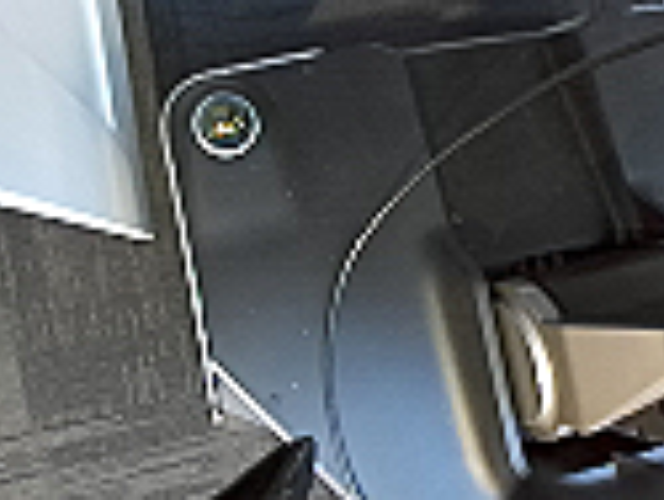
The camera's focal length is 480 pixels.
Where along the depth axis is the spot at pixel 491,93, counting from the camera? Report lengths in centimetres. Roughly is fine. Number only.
50

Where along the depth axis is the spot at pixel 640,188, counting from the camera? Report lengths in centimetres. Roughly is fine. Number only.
46

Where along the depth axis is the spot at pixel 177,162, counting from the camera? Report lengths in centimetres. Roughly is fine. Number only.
41

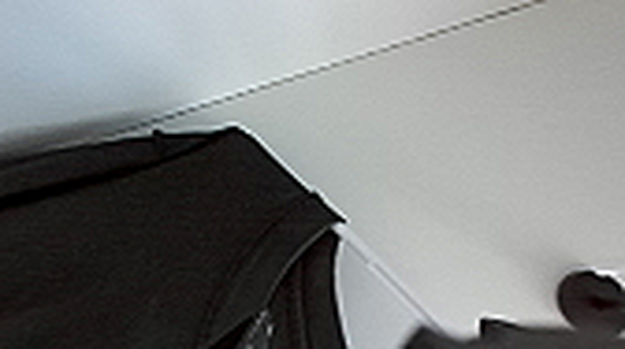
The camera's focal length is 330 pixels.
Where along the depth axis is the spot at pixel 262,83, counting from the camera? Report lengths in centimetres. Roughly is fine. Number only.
32

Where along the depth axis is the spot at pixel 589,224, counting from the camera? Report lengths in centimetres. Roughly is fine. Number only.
28

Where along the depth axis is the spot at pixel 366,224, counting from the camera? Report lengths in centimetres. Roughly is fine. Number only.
29

